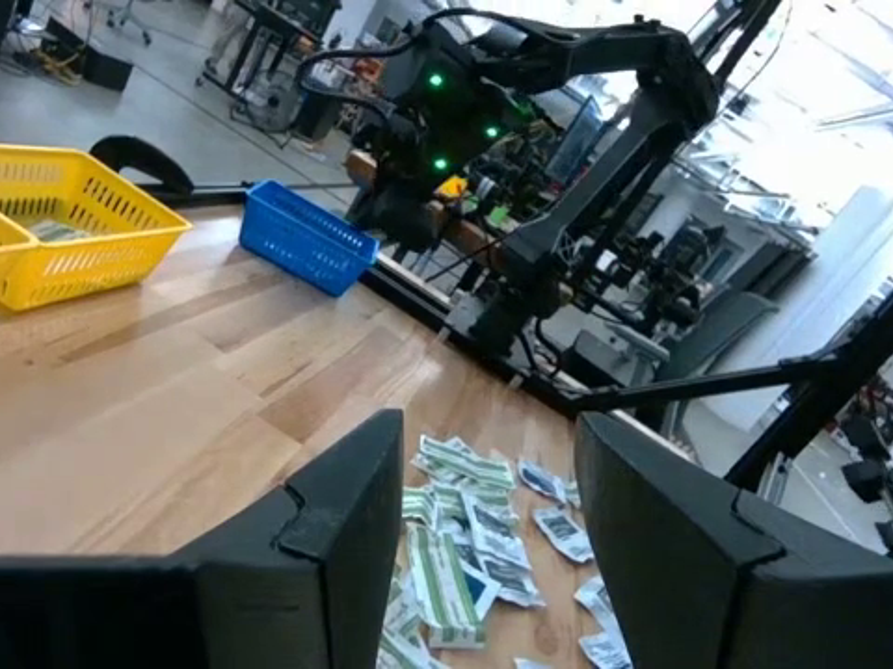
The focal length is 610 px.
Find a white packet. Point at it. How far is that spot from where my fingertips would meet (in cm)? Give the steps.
Where the fingertips would meet: at (491, 445), depth ≈ 11.0 cm
White packet: at (557, 526), depth ≈ 49.9 cm
Forward = object depth − fingertip depth = 49.9 − 11.0 = 38.9 cm
Right of the fingertips ≈ 9.1 cm
Down from the fingertips ≈ 13.6 cm
Distance = √(forward² + right² + down²) = √(38.9² + 9.1² + 13.6²) = 42.2 cm
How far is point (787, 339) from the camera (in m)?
3.605
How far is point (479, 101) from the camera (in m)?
0.543
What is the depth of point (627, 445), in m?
0.088
